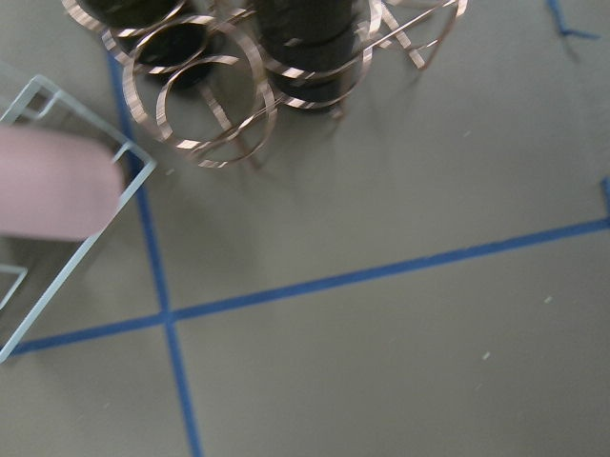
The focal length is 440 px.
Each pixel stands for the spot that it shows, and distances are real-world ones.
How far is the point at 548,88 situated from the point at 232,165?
28.6 cm

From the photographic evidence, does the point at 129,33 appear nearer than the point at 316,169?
Yes

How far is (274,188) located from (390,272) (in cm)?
12.4

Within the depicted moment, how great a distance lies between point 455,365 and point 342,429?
110 millimetres

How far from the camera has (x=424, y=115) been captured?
38.9cm

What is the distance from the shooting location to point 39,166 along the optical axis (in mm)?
264

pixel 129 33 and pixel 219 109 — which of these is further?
pixel 219 109

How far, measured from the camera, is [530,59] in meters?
0.390

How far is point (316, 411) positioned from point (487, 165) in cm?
25.8

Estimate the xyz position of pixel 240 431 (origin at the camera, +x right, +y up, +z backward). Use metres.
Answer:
(-0.055, -0.171, -0.376)

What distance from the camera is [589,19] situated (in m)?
0.391

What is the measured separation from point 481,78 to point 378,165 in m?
0.119

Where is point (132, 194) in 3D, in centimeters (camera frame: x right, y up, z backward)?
(-15.2, 3.2, -38.9)

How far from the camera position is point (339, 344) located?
0.379 m

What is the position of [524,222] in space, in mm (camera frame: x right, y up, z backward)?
(188, 8, -381)

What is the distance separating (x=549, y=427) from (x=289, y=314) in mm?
239

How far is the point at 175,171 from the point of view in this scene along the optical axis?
0.390m

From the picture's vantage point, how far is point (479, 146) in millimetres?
386

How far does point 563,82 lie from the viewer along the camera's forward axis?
388 millimetres

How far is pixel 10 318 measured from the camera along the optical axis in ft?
1.258

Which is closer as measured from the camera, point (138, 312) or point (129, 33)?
point (129, 33)
